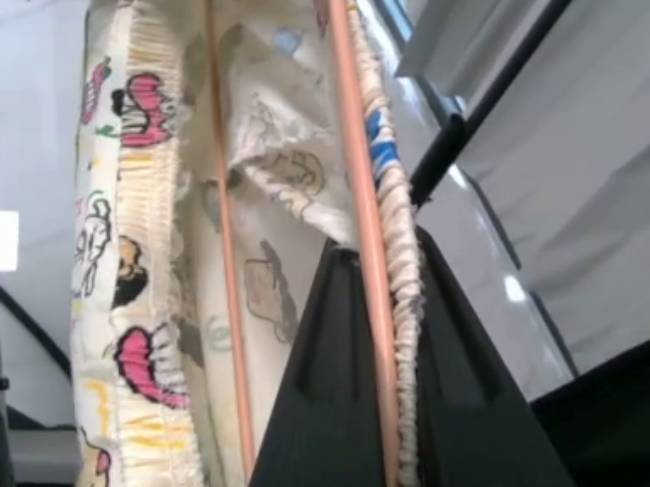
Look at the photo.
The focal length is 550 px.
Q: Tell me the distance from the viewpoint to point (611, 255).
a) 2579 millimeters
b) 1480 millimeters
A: b
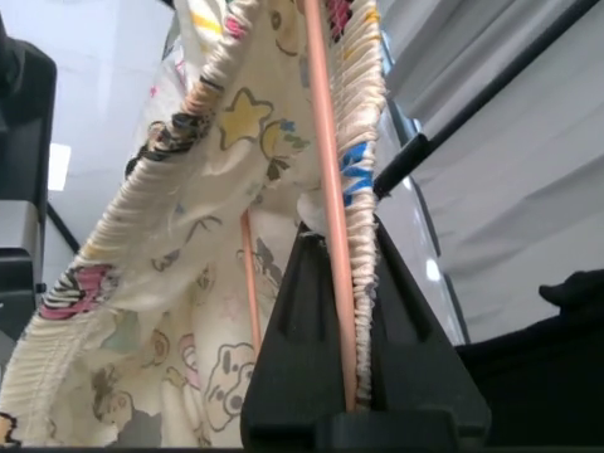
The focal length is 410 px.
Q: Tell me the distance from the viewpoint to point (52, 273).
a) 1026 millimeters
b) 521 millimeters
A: a
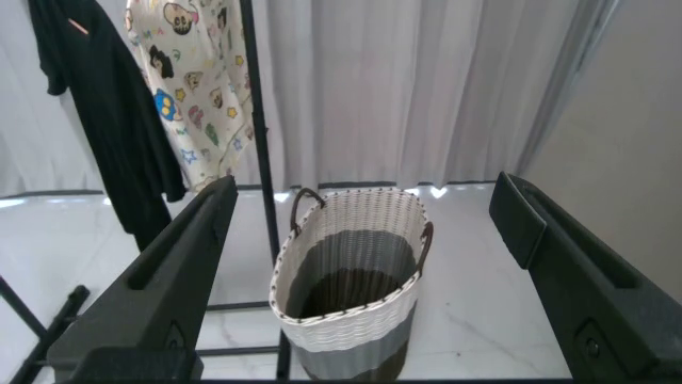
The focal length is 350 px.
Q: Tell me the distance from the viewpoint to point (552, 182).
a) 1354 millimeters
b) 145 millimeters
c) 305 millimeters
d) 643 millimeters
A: a
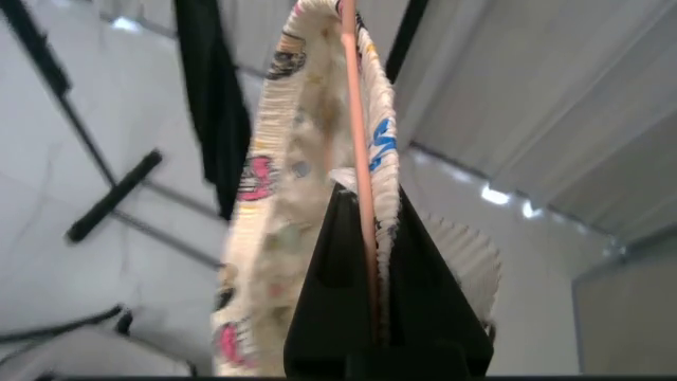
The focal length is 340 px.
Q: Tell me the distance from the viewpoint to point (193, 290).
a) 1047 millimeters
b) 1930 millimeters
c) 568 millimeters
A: a
